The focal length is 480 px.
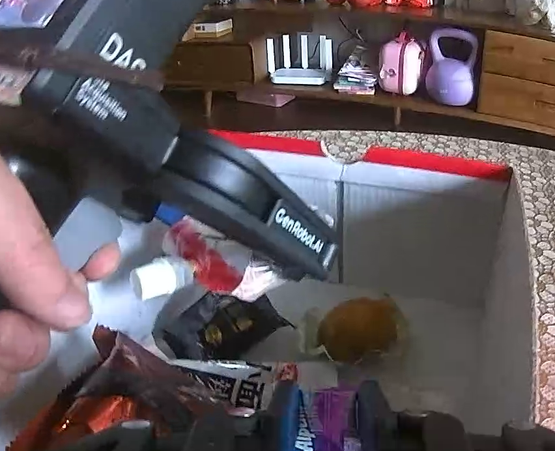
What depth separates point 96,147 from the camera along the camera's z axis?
114 millimetres

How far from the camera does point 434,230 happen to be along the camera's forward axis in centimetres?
27.8

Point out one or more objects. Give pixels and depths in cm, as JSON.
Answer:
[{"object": "purple Alpenliebe candy pack", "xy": [329, 438], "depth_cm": 10.9}]

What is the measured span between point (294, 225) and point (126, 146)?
64 millimetres

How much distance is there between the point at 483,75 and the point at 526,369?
4.821ft

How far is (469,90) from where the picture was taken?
4.745 ft

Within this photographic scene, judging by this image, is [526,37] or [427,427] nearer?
[427,427]

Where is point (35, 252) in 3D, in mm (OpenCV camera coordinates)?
(-67, 6, 122)

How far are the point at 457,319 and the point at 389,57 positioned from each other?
4.617 feet

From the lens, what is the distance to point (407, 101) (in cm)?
157.0

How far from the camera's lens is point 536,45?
124.9 cm

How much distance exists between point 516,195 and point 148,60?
184 millimetres

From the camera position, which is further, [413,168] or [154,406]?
[413,168]

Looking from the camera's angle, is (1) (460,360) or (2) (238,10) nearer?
(1) (460,360)

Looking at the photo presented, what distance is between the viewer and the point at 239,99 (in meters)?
2.02

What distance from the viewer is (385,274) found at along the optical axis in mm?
309

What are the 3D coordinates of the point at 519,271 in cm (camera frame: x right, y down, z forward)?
(10.2, 1.8, 18.8)

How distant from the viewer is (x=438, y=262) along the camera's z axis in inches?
11.38
